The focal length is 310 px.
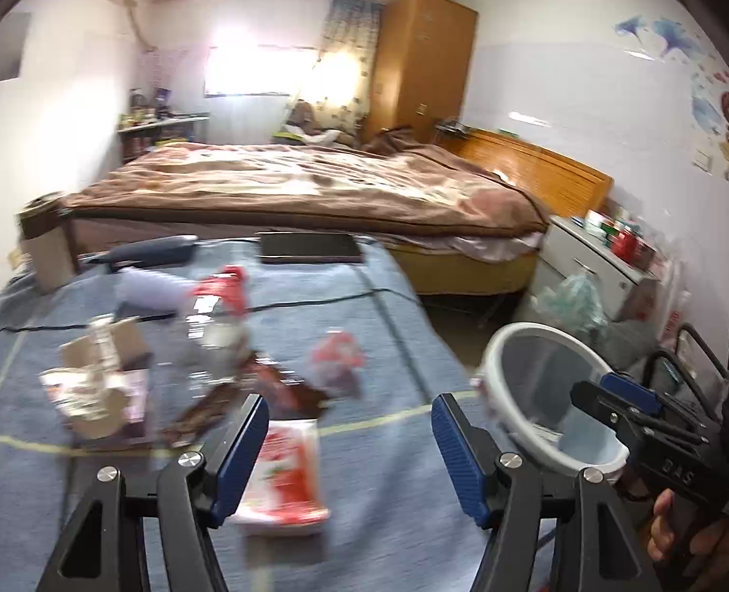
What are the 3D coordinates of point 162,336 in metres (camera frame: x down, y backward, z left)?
(0.037, -0.257, 0.203)

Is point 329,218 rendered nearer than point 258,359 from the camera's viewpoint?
No

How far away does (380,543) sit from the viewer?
14.4cm

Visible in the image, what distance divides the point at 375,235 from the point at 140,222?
2.020 feet

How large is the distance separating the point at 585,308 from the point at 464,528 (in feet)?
2.879

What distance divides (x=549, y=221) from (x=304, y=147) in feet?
5.161

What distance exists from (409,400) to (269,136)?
2793 millimetres

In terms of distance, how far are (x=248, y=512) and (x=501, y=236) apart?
1.043 meters

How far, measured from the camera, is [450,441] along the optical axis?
91 mm

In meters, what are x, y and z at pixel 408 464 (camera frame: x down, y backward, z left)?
(0.123, -0.199, -0.034)

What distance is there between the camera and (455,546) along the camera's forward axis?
145 millimetres

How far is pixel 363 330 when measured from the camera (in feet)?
1.040

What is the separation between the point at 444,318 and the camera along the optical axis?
1231mm

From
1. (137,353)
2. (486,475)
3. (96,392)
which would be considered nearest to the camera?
(486,475)

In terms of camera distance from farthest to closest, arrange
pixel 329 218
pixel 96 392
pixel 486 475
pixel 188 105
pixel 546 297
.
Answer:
pixel 188 105, pixel 546 297, pixel 329 218, pixel 96 392, pixel 486 475

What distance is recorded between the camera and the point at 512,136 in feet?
4.937

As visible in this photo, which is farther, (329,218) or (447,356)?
(329,218)

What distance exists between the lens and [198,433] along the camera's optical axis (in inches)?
7.16

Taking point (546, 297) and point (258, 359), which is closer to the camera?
point (258, 359)

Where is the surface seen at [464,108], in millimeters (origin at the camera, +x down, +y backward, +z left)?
(-1475, -1966, -791)

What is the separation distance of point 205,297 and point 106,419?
135 mm

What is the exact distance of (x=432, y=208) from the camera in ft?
3.145

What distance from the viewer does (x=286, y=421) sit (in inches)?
6.88
